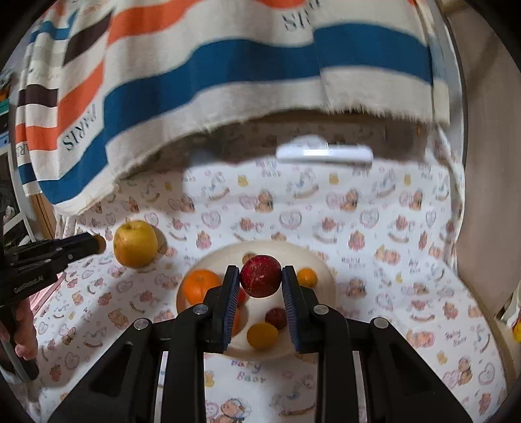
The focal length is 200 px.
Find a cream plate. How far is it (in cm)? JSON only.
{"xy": [288, 254], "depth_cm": 28.9}
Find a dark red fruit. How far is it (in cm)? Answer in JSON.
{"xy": [275, 316], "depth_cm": 18.9}
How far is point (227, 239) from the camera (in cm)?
34.0
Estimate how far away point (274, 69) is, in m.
0.229
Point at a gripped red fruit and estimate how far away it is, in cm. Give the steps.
Pixel: (261, 273)
Opposite edges: (260, 254), (260, 297)
Size in pixels = 297 - 254 = 43 px
Physical size ~ 2.6 cm
Distance = focal length * physical size / size in pixels = 200 * 2.6 / 43 = 12.1 cm
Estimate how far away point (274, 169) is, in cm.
27.7
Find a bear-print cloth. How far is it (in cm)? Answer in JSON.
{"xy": [380, 224], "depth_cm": 28.7}
